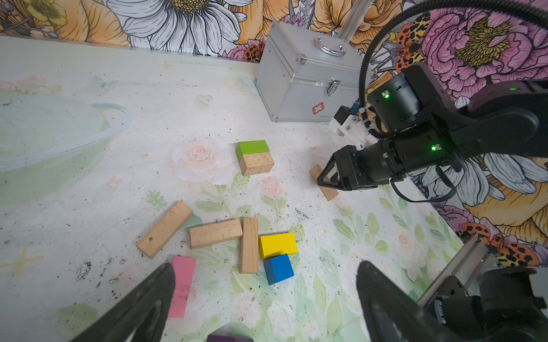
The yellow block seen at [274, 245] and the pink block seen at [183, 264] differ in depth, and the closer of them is the pink block.
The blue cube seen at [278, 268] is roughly 1.5 inches across.
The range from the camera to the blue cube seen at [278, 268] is 10.7 inches.
